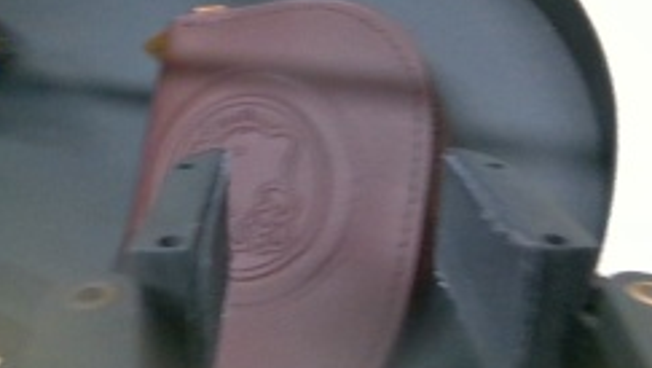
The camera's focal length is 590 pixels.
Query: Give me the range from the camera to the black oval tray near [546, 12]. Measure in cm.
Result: It's 15.1 cm away.
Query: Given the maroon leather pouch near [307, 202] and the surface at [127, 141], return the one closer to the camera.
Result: The maroon leather pouch near [307, 202], it seems.
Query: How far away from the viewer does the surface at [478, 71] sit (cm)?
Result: That's 15.8 cm.
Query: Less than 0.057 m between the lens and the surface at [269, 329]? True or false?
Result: false
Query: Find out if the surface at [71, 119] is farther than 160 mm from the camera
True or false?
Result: true
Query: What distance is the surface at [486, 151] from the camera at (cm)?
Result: Depth: 15.5 cm.
